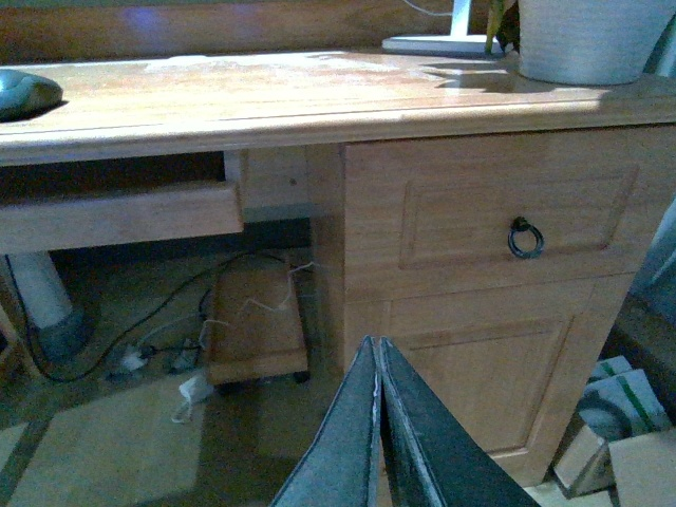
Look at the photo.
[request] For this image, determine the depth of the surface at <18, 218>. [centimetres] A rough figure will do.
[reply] 36 cm
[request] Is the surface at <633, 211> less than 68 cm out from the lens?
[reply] yes
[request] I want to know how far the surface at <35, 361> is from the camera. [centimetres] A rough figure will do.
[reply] 113 cm
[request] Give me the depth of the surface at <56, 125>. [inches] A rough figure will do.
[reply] 14 in
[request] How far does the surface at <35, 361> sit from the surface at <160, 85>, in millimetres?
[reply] 985 mm
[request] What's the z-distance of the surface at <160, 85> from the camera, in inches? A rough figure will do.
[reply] 21 in
